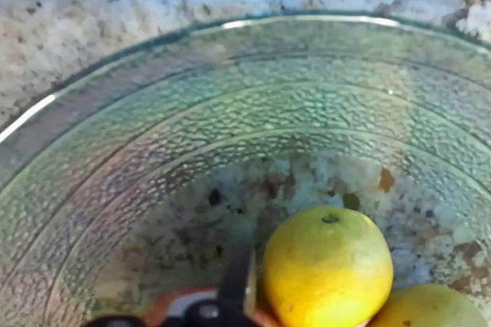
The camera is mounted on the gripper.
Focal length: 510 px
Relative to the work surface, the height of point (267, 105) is 0.056 m.
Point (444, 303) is 0.056 m above the work surface.
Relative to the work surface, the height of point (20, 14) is 0.000 m.
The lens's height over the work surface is 0.261 m.
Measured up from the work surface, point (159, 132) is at 0.061 m.
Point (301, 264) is 0.060 m above the work surface.
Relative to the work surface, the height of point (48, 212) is 0.065 m.
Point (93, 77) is 0.103 m above the work surface.
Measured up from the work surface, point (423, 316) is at 0.061 m.
